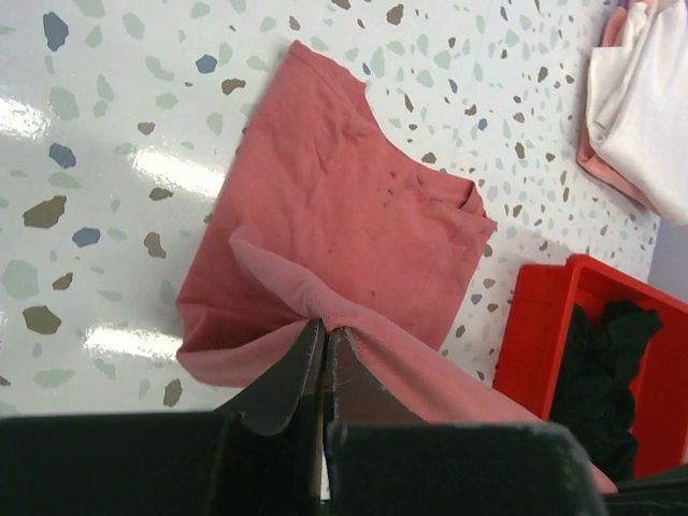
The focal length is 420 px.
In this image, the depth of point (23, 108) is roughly 24 centimeters.
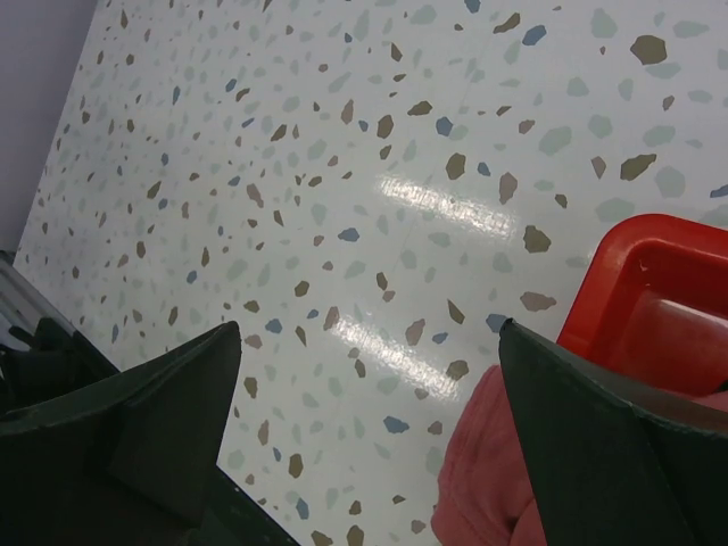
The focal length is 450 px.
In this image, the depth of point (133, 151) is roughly 52 centimeters.
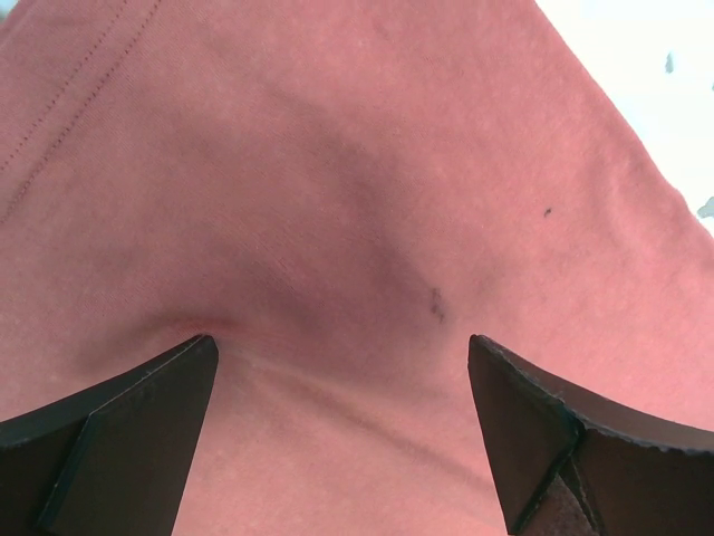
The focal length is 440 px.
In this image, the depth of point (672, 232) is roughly 18 centimeters.
